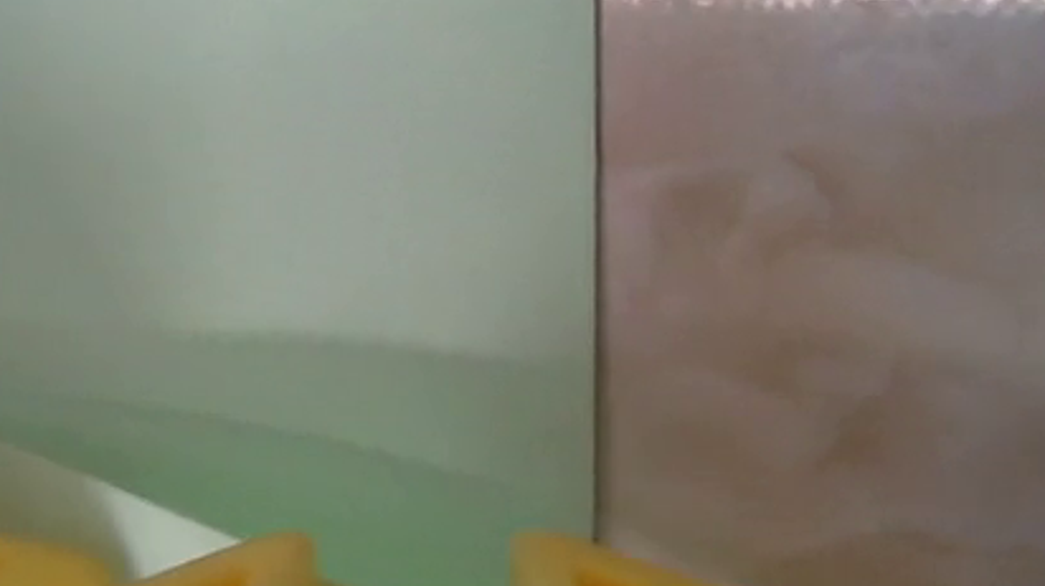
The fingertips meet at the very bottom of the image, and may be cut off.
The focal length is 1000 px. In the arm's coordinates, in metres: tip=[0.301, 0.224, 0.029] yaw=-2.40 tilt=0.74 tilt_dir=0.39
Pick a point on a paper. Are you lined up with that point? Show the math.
Paper: at (232, 41)
Going straight down, the gripper lands at: (530, 501)
Offset right in the image ≈ -0.043 m
Offset up in the image ≈ 0.048 m
Image right, in the arm's axes = (cos(yaw), sin(yaw)) = (cos(-2.40), sin(-2.40)) = (-0.737, -0.675)
Image up, in the arm's axes = (-sin(yaw), cos(yaw)) = (0.675, -0.737)
Move = offset right × image right + offset up × image up = -0.043 × (-0.737, -0.675) + 0.048 × (0.675, -0.737) = (0.064, -0.006) m
New position = tip + move = (0.301, 0.224) + (0.064, -0.006) = (0.365, 0.218) m
Distance to move = √(0.064² + (-0.006)²) = 0.064 m
Lined up (within 0.02 m)? 0.064 ≥ 0.02, so no
